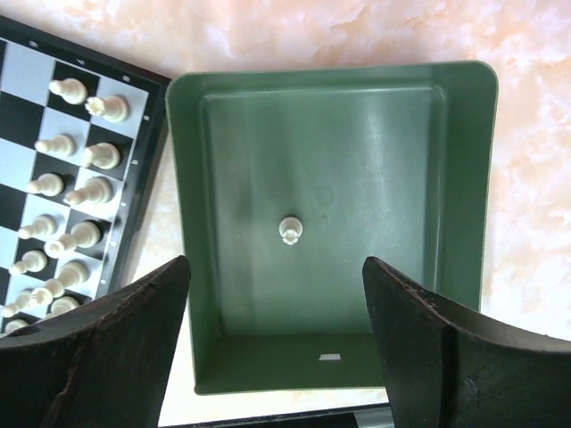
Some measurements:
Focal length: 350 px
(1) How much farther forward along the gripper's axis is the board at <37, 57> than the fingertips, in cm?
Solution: around 14.8 centimetres
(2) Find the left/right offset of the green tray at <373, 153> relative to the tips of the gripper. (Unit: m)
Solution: right by 0.068 metres
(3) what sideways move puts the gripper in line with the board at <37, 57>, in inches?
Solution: left by 6.3 inches
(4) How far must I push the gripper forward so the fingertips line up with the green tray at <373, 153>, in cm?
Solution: around 11.7 centimetres
